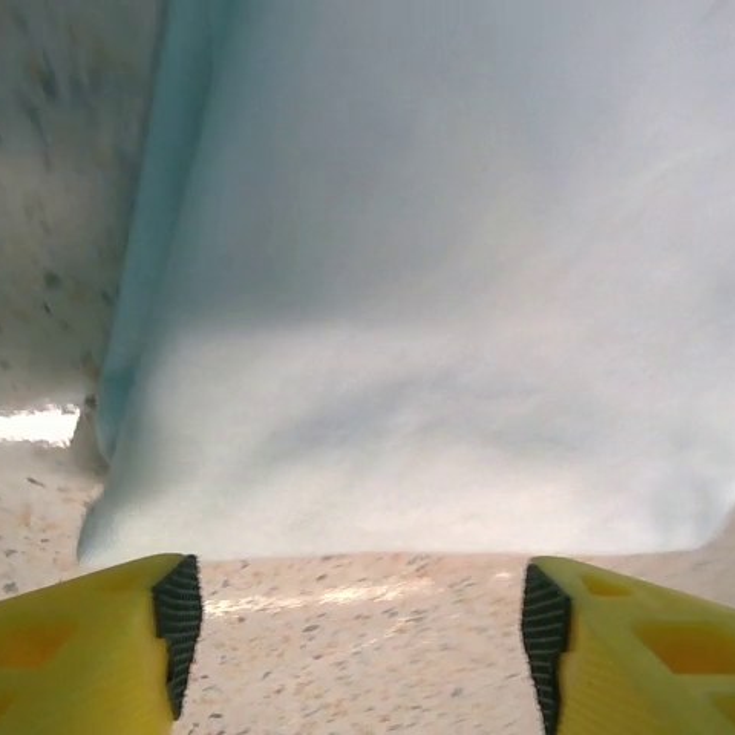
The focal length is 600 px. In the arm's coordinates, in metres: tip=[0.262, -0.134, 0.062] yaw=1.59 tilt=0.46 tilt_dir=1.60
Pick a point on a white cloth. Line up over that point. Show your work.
White cloth: pixel (499, 294)
Going straight down, the gripper lands at: (268, 445)
Gap right in the image ≈ 0.059 m
Gap up in the image ≈ 0.024 m
Image right, in the arm's axes = (cos(yaw), sin(yaw)) = (cos(1.59), sin(1.59)) = (-0.019, 1.000)
Image up, in the arm's axes = (-sin(yaw), cos(yaw)) = (-1.000, -0.019)
Move = gap right · image right + gap up · image up = 0.059 · (-0.019, 1.000) + 0.024 · (-1.000, -0.019) = (-0.025, 0.059) m
Target = tip + move = (0.262, -0.134) + (-0.025, 0.059) = (0.237, -0.075) m
Length of the move = √((-0.025)² + 0.059²) = 0.064 m
Lined up already (within 0.02 m)? 0.064 ≥ 0.02, so no
